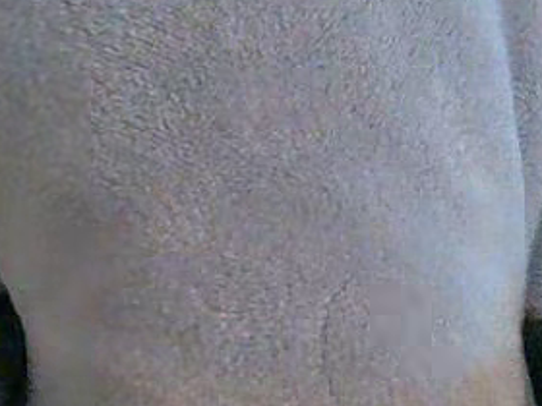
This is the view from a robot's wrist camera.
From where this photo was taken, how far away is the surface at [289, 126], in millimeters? around 69 mm
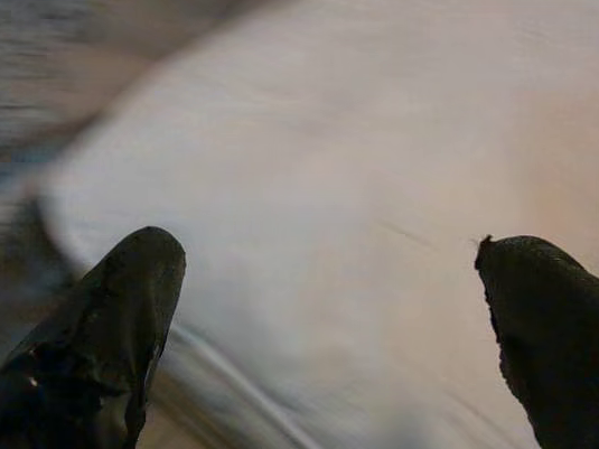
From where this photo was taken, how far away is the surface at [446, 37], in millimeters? around 419 mm
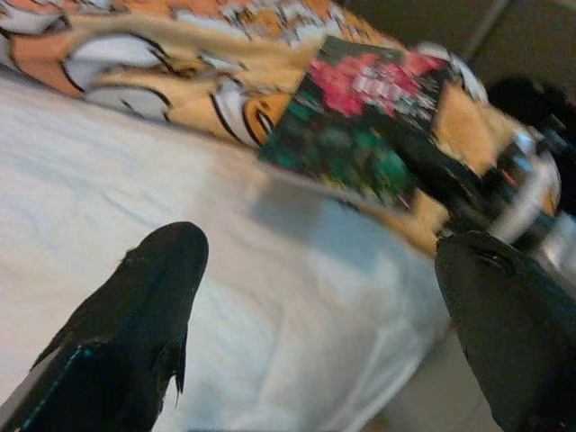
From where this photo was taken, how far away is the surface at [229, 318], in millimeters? around 309 mm
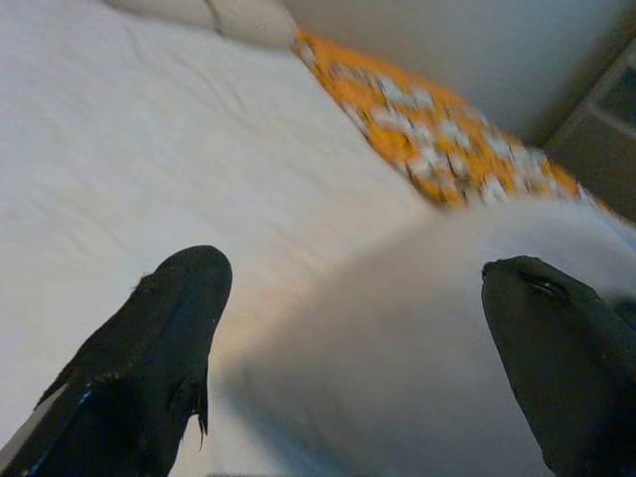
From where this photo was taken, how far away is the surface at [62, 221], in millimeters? around 363 mm
